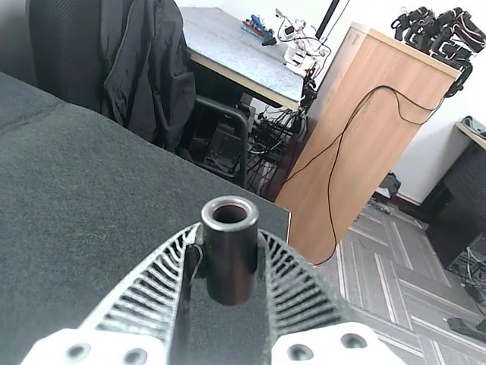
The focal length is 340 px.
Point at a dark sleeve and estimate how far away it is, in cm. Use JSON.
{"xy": [229, 252], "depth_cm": 11.5}
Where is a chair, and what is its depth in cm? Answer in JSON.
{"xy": [64, 57], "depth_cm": 59.3}
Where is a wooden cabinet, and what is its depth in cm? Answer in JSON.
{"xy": [364, 128], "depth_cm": 136.2}
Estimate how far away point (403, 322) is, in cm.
174.3
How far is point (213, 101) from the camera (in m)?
1.04
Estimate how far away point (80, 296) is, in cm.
22.9
